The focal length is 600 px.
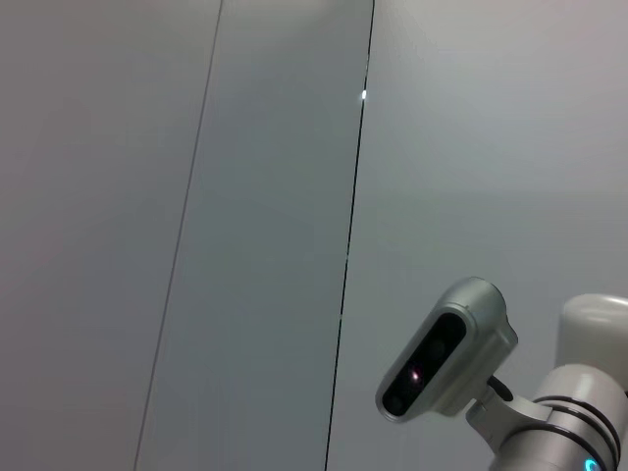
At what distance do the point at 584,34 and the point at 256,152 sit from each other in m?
0.511

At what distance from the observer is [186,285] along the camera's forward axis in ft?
1.726

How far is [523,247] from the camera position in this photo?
78.3 centimetres

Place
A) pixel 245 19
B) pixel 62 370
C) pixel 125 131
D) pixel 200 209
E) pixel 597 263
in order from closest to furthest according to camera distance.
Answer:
pixel 62 370, pixel 125 131, pixel 200 209, pixel 245 19, pixel 597 263

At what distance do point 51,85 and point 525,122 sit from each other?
24.97 inches

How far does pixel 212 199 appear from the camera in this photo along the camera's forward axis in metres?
0.565

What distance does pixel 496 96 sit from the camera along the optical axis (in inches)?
33.54

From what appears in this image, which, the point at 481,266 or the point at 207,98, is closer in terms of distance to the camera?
the point at 207,98

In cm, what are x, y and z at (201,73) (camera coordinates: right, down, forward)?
(-9.8, -15.4, 55.9)

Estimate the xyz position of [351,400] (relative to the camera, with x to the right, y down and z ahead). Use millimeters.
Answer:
(60, 221, 812)

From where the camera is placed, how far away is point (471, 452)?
29.27 inches

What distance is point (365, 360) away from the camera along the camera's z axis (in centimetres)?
81.9

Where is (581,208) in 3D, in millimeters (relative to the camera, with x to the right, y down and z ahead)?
(350, -38, 771)

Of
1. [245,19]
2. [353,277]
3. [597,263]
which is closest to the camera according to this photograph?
[245,19]

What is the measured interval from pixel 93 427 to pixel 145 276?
11.8 centimetres

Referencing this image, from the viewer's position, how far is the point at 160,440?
490 millimetres

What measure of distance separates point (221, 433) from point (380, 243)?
15.09 inches

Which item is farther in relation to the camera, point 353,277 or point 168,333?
point 353,277

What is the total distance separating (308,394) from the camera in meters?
0.749

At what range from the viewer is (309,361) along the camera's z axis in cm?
75.2

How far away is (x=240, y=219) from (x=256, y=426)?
21.9 centimetres

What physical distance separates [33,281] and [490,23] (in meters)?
0.752

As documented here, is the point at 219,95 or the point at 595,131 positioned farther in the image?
the point at 595,131
